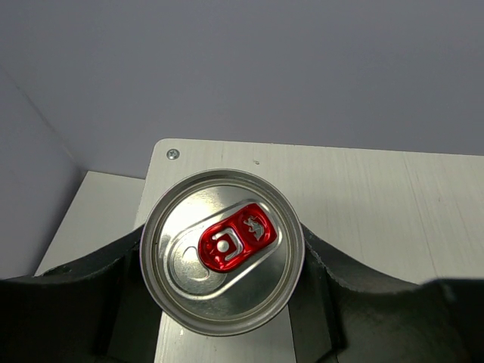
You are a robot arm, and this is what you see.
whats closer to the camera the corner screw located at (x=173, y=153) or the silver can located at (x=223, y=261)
I'd say the silver can.

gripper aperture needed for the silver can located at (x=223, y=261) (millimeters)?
Somewhere near 57 millimeters.

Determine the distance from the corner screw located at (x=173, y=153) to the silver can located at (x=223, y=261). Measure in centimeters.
Around 19.2 centimeters.

